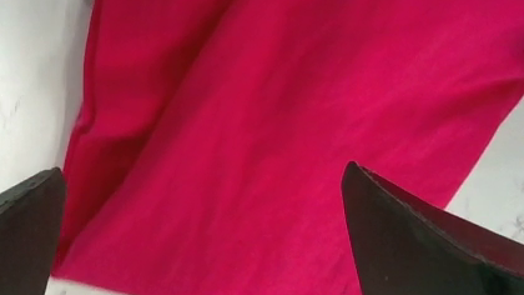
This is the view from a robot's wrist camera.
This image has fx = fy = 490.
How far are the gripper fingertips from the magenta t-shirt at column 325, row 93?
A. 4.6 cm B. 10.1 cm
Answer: B. 10.1 cm
